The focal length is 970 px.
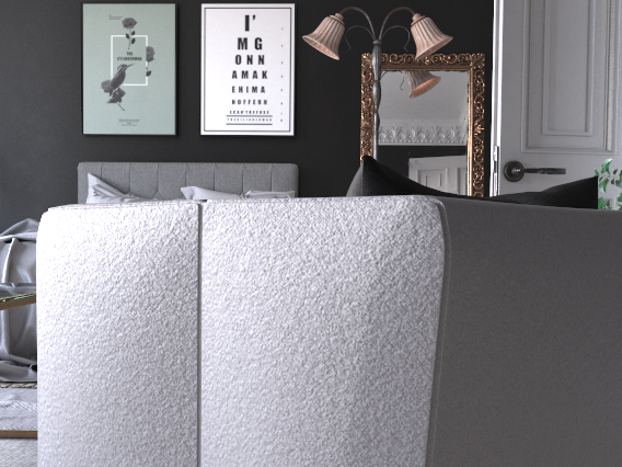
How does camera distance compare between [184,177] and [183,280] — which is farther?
[184,177]

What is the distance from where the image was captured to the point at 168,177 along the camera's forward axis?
7869 millimetres

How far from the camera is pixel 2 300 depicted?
2.75m

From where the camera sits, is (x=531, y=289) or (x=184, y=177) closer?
(x=531, y=289)

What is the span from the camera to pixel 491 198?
1.45 m

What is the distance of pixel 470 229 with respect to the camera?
40.6 inches

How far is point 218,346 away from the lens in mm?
1215

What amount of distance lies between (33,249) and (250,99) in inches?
114

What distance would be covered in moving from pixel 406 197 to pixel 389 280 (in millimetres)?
90

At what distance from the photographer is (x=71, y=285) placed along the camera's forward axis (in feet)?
4.60

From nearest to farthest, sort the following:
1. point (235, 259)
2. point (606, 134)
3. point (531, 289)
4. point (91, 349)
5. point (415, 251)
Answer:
point (415, 251), point (531, 289), point (235, 259), point (91, 349), point (606, 134)

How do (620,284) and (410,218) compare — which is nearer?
(410,218)

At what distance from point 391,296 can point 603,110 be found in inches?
113

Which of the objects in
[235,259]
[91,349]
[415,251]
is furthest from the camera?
[91,349]

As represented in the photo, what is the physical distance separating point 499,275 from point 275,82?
276 inches

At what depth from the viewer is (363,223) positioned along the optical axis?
1064mm

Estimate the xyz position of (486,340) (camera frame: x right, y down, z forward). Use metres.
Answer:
(0.19, 0.12, 1.05)

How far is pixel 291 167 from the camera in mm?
7825

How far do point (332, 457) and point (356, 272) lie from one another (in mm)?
211

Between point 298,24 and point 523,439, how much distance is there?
7137 mm

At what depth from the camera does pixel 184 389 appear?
1.26 meters

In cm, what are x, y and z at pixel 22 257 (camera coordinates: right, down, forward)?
(-160, 13, 542)

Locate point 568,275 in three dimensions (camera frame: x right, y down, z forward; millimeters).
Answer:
(308, 51, 1157)
